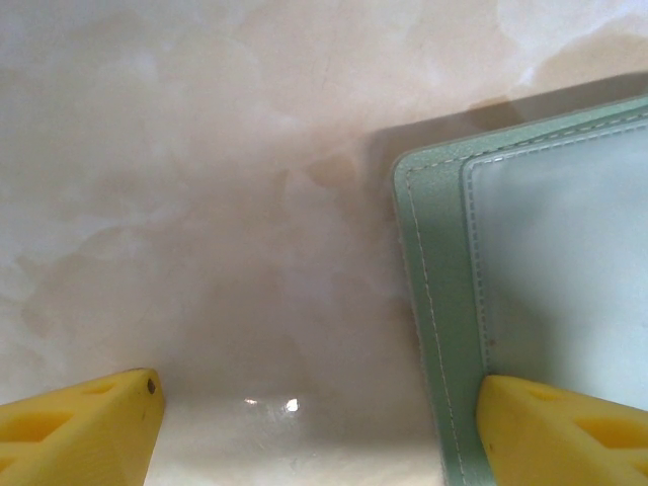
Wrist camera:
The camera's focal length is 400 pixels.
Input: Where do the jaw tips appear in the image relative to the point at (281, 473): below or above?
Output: above
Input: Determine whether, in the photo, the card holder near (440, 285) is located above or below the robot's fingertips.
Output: above
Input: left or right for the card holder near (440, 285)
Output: right
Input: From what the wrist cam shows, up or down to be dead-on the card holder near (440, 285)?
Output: up
